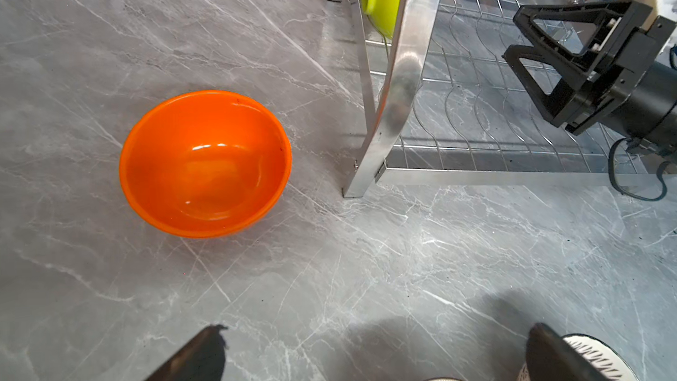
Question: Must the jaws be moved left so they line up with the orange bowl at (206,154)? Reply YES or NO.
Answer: YES

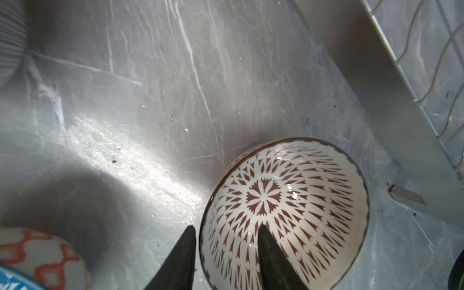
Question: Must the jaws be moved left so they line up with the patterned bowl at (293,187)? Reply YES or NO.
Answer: NO

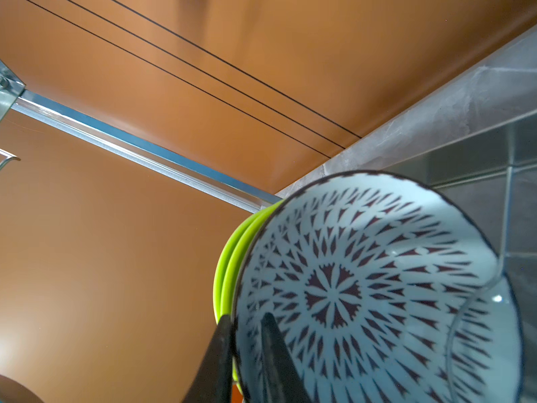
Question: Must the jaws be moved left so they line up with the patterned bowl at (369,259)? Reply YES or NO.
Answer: NO

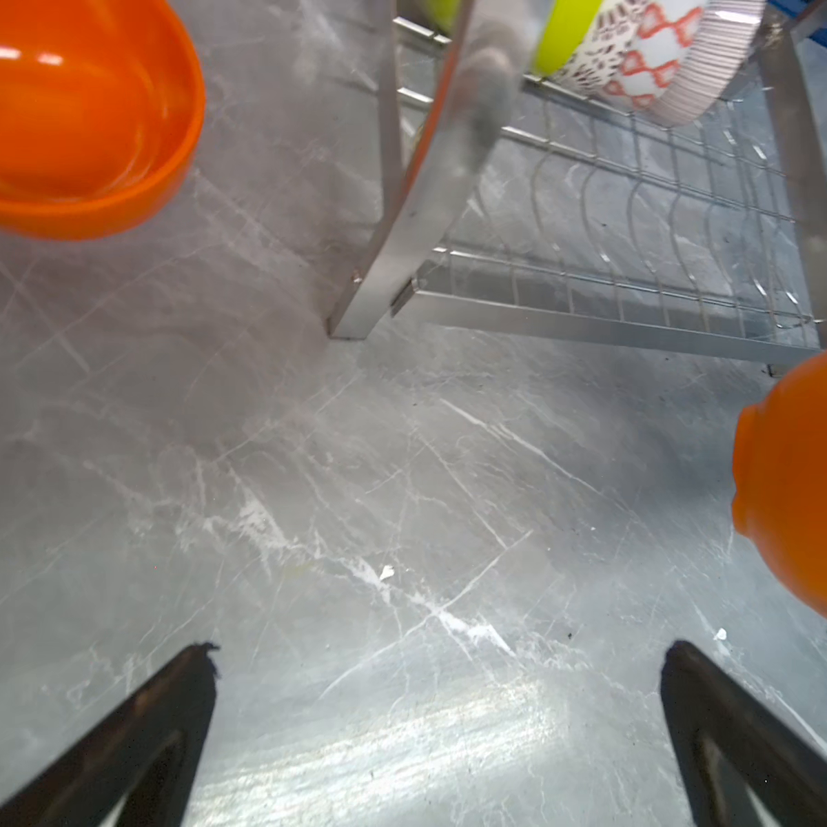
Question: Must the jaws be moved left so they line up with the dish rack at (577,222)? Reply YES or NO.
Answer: NO

